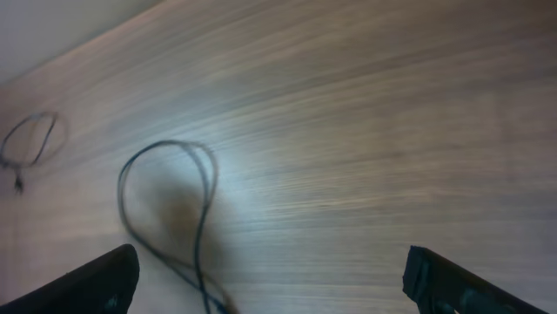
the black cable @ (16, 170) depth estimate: 60.3 cm.
